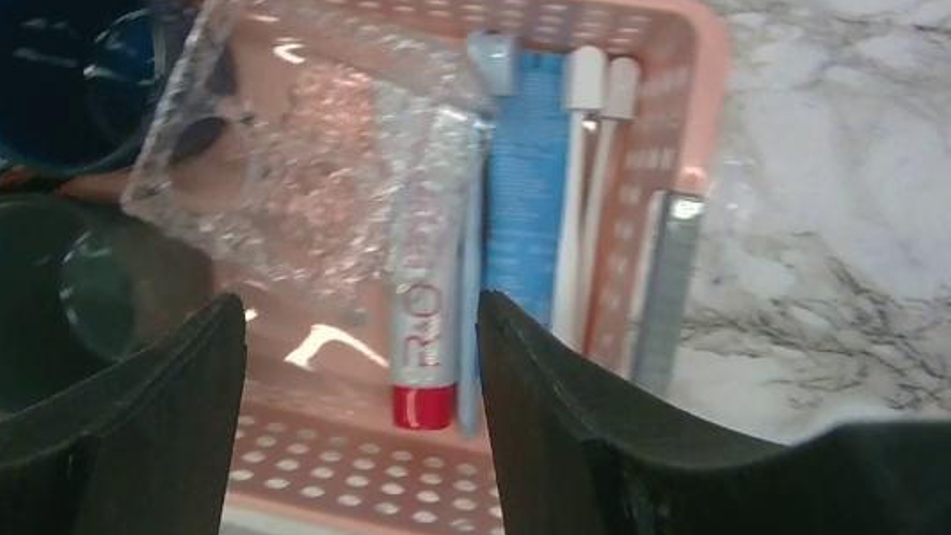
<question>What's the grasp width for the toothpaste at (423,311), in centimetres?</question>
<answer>The toothpaste at (423,311): about 2.7 centimetres.</answer>
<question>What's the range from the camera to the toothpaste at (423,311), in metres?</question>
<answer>0.303 metres from the camera.</answer>
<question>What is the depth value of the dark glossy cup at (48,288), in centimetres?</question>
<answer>Estimated at 33.9 centimetres.</answer>
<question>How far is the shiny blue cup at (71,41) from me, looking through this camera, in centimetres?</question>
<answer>Somewhere near 31.5 centimetres.</answer>
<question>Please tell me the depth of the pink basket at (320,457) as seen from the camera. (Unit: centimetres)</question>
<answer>It's roughly 30.8 centimetres from the lens.</answer>
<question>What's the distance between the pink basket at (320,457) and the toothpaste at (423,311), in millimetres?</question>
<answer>It's about 80 millimetres.</answer>
